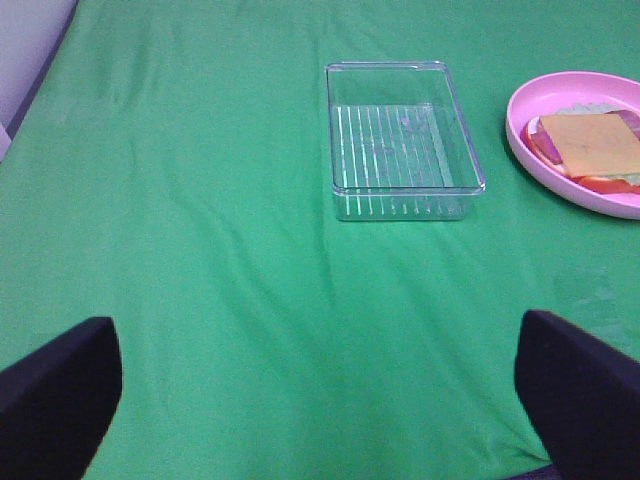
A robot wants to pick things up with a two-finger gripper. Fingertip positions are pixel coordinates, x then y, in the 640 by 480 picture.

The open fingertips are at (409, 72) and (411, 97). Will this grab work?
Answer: Yes

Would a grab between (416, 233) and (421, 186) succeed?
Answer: Yes

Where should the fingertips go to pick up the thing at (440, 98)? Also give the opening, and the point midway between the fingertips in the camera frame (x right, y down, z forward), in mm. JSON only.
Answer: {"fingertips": [[429, 131], [476, 136]], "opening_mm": 49, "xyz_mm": [141, -88, 518]}

